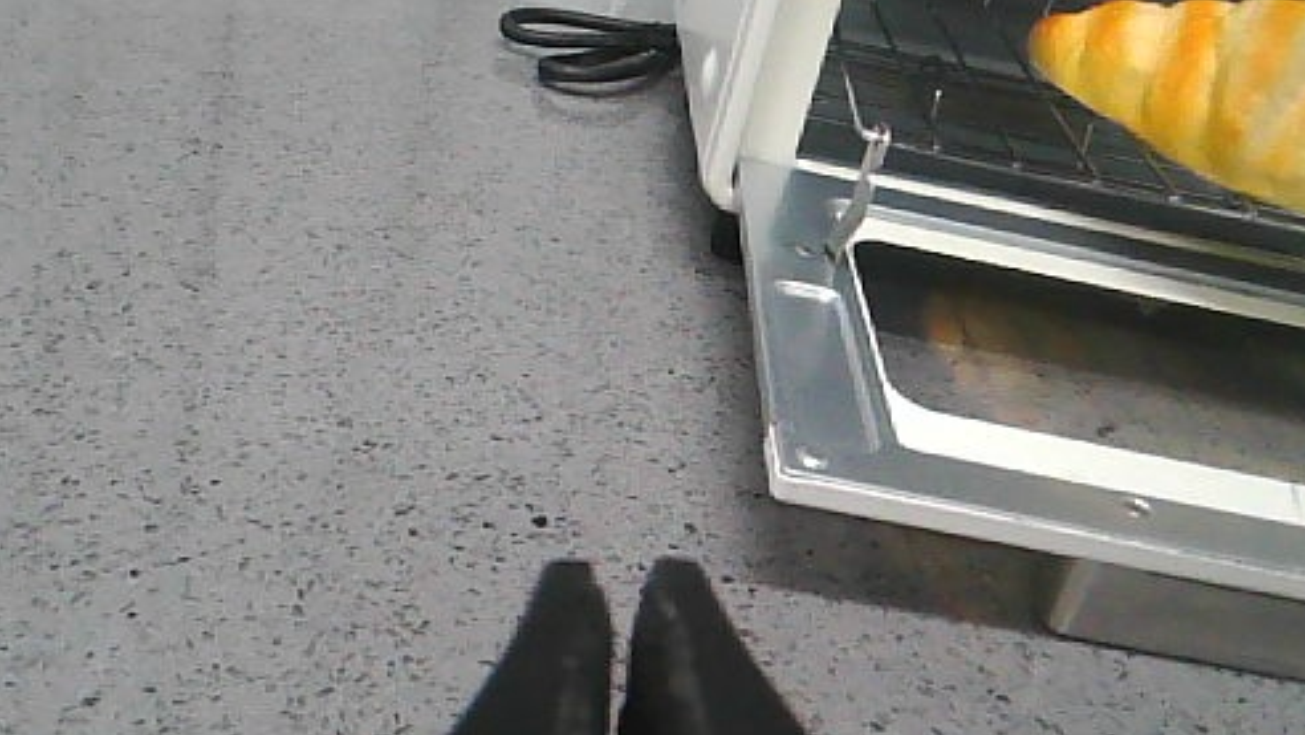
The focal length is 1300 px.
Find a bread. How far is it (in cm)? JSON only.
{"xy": [1258, 91], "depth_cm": 36.9}
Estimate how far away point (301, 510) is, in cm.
29.2
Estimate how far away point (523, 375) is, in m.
0.361
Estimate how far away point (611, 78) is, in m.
0.582
